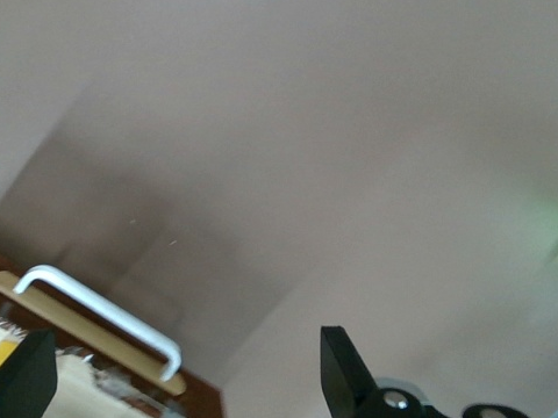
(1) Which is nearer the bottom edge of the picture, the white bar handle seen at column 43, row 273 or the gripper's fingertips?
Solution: The gripper's fingertips
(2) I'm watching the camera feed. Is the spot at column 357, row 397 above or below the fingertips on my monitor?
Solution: Below
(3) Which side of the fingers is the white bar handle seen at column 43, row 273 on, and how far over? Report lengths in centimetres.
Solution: Left: 13.8 centimetres
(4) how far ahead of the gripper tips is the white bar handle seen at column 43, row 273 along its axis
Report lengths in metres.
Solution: Around 0.220 metres
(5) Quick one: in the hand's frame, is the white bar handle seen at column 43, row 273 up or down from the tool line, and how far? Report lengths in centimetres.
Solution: Down: 5.4 centimetres
